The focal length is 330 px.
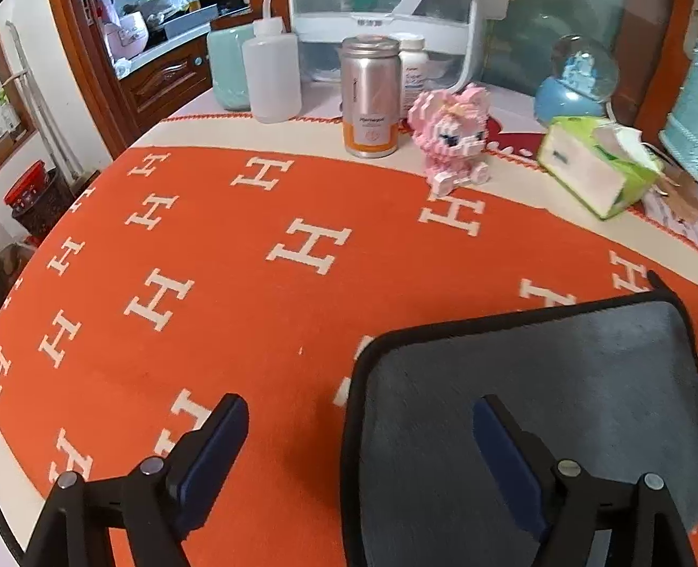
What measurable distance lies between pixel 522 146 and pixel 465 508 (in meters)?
0.36

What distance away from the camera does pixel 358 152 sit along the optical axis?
295mm

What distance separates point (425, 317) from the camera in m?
0.20

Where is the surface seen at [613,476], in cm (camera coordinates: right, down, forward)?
(15.1, 10.5, 11.7)

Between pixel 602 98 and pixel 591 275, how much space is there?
0.936ft

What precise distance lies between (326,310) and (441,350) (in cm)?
7.4

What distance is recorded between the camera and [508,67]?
44.0 centimetres

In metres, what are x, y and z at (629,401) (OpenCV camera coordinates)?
(0.177, 0.069, 0.142)

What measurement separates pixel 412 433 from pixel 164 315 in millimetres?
179

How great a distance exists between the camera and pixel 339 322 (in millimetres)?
198

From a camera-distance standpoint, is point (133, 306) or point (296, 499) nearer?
point (296, 499)

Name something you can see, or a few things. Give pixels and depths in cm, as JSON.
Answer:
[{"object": "grey towel", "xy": [535, 392], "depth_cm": 15.6}, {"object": "orange tablecloth", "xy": [230, 292], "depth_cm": 21.5}, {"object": "white squeeze bottle", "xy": [270, 75], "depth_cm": 30.7}, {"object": "silver can", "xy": [369, 98], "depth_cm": 25.0}]

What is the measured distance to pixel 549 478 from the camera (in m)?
0.06

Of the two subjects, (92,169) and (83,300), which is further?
(92,169)

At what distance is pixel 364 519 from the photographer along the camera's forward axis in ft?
0.41

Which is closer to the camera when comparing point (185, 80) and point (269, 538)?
point (269, 538)

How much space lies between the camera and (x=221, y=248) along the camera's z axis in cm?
23.9

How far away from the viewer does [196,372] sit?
0.597 ft
